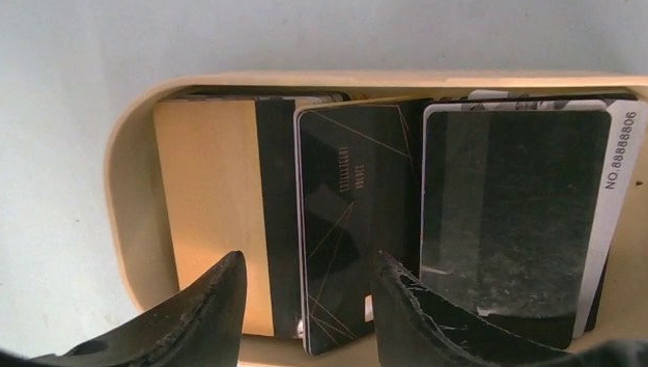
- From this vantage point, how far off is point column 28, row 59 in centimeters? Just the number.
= 18.5
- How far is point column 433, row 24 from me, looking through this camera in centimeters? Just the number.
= 15.5
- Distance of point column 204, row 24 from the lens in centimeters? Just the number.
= 16.8
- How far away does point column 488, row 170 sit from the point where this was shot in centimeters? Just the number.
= 14.6
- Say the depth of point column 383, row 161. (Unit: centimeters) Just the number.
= 14.7
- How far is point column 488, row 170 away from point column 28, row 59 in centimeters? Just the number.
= 18.8
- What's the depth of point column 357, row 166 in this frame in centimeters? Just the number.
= 14.3
